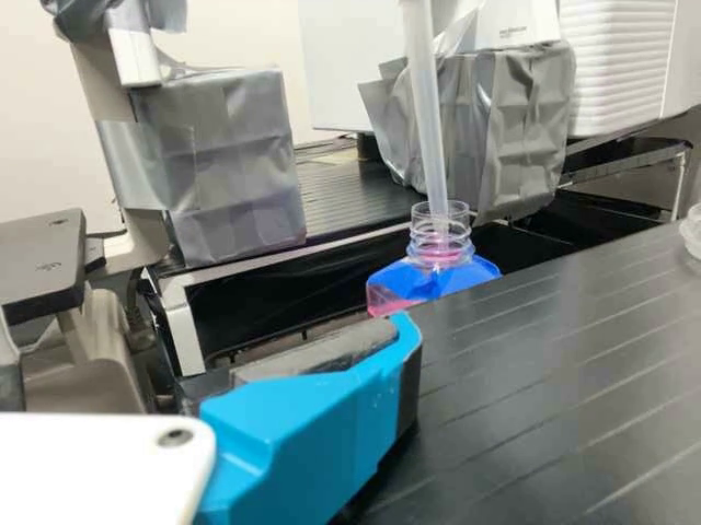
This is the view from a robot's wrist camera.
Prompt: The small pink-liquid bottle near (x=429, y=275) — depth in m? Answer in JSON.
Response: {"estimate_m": 0.269}

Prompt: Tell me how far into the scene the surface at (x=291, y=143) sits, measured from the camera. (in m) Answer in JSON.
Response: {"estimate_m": 0.318}

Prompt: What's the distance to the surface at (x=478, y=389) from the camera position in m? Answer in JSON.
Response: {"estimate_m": 0.174}

